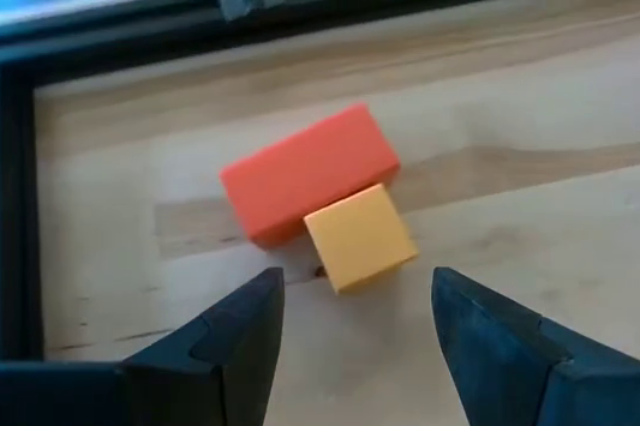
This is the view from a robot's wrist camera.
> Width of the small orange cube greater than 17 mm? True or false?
True.
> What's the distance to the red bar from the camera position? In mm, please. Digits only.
142
